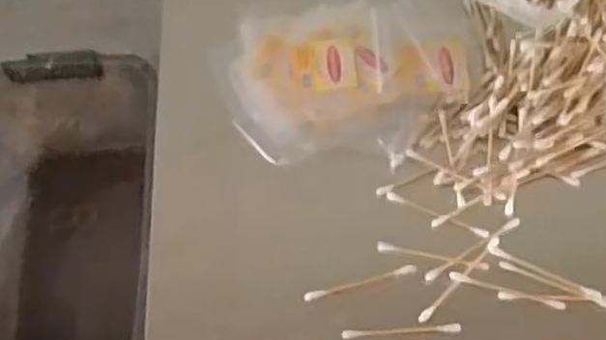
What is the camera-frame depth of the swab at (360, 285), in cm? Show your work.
Opposite edges: (303, 299), (417, 268)
True span across the view ≈ 7.5 cm
Span in pixels = √((417 - 303)² + (299 - 268)²) = 118 px
Focal length ≈ 750 px
Distance = focal length × true span / span in pixels = 750 × 7.5 / 118 = 47.7 cm
